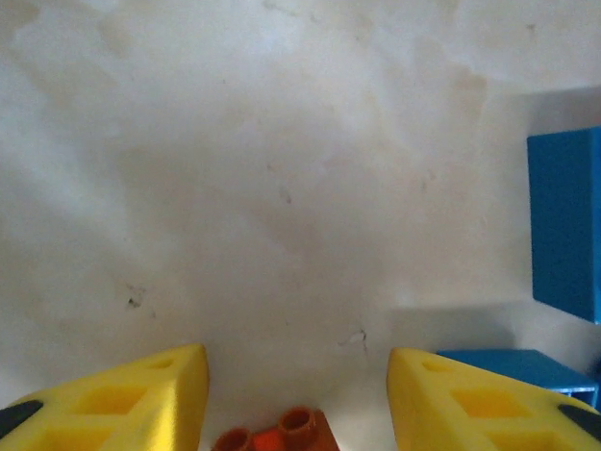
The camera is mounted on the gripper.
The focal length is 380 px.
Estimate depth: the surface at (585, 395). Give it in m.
0.093m.
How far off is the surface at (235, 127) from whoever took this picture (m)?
0.089m.
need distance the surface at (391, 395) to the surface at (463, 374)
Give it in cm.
2.2cm.
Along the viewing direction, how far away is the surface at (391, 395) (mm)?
91mm.
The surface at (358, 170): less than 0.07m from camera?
Nope.
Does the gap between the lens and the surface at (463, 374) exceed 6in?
Nope.
